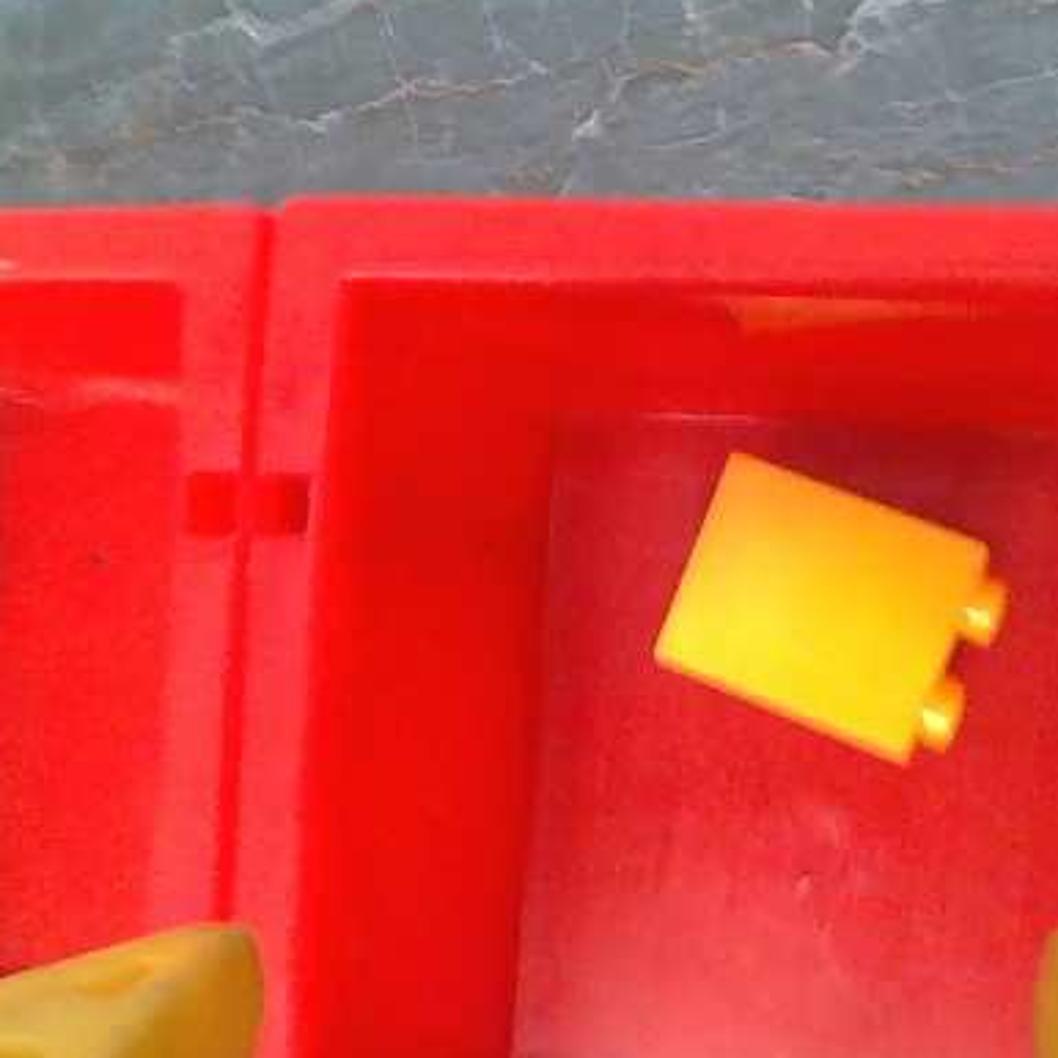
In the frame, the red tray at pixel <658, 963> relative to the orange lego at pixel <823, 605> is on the left.
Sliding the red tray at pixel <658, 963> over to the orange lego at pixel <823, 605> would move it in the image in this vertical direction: up.
